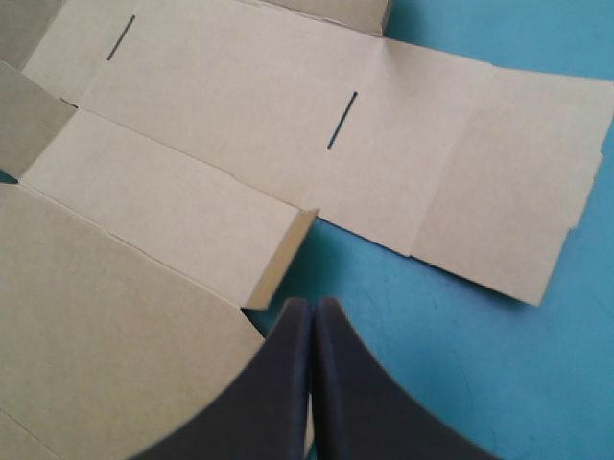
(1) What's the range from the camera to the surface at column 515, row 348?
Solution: About 0.355 m.
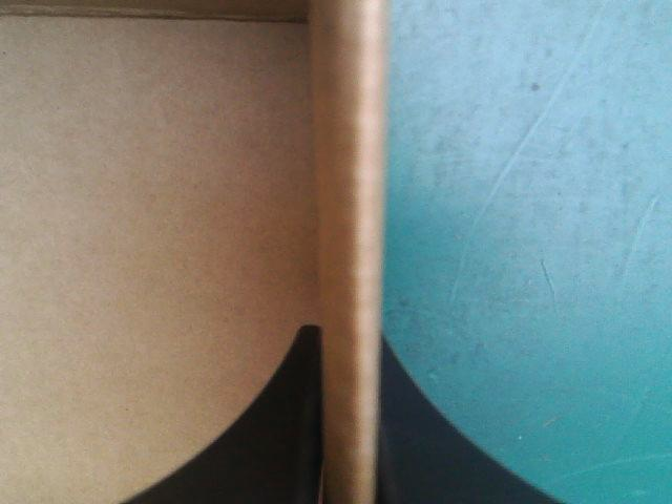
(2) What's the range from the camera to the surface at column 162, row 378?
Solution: About 0.164 m.
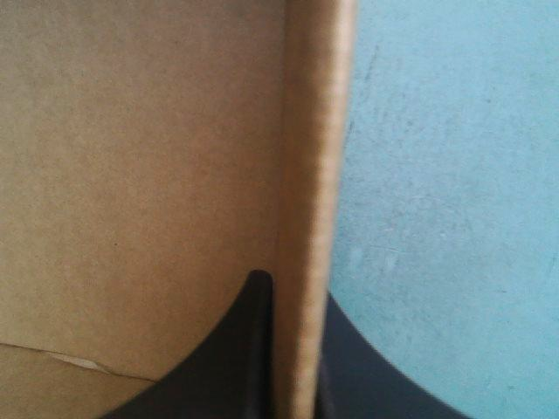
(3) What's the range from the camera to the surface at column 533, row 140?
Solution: About 0.275 m.
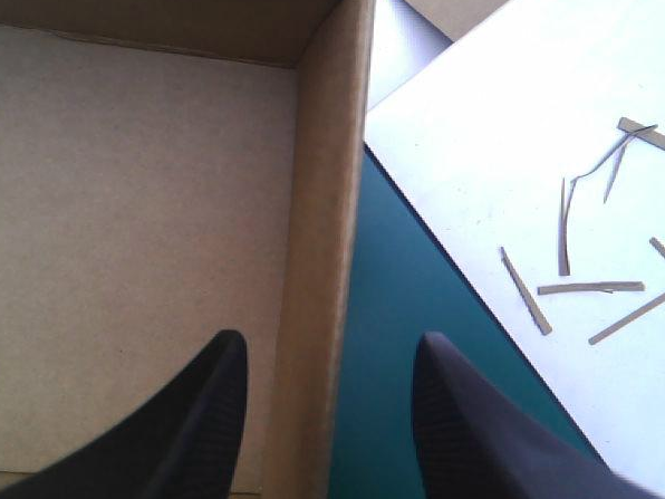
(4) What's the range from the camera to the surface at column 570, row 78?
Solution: About 0.311 m.
